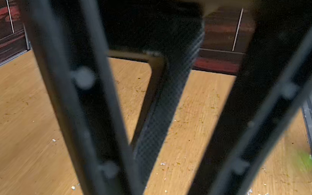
farthest of the point at (12, 78) and the point at (5, 124)	The point at (12, 78)
depth reading for the point at (24, 192)	304 millimetres
the point at (5, 20) depth	679 millimetres
the point at (26, 120) z distance from camera	443 millimetres
farther from camera (the point at (4, 121) vs the point at (169, 118))	The point at (4, 121)
measured distance the point at (5, 20) to the point at (24, 192)	540 millimetres
